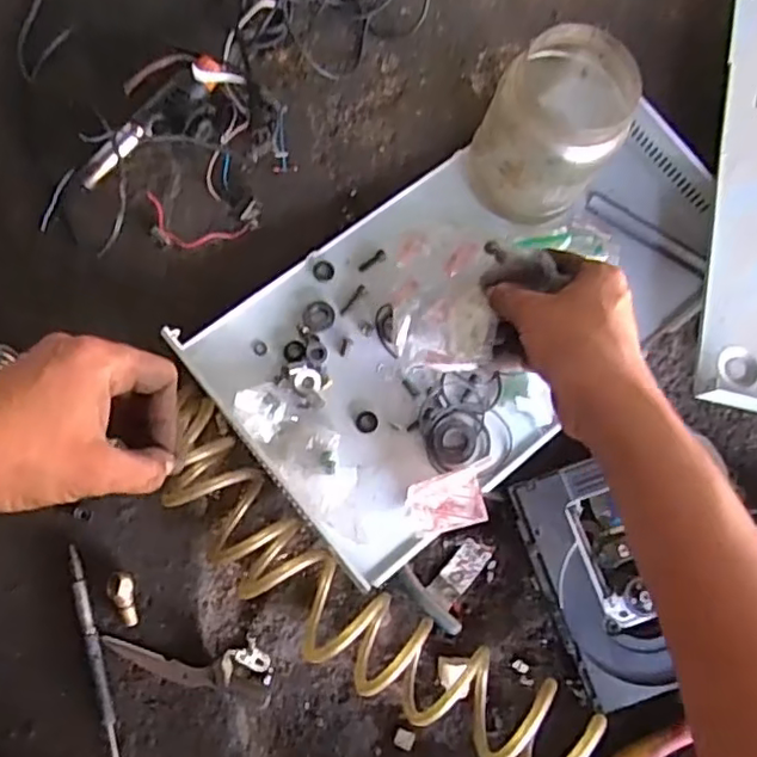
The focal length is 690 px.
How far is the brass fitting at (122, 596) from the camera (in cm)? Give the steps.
Opposite edges: (121, 571), (128, 627)
Physical size: about 4.4 cm
Apparent size = sqrt((128 - 121)^2 + (627 - 571)^2) = 56 px
Distance = focal length * physical size / apparent size = 690 * 4.4 / 56 = 54.2 cm
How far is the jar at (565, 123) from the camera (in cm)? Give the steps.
Opposite edges: (615, 37), (487, 208)
Physical size: about 16.9 cm
Apparent size = sqrt((615 - 487)^2 + (208 - 37)^2) = 214 px
Distance = focal length * physical size / apparent size = 690 * 16.9 / 214 = 54.5 cm
